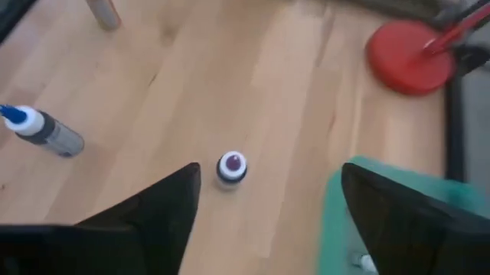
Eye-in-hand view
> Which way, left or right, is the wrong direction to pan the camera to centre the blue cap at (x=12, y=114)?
right
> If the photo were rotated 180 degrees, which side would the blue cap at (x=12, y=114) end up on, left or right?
right
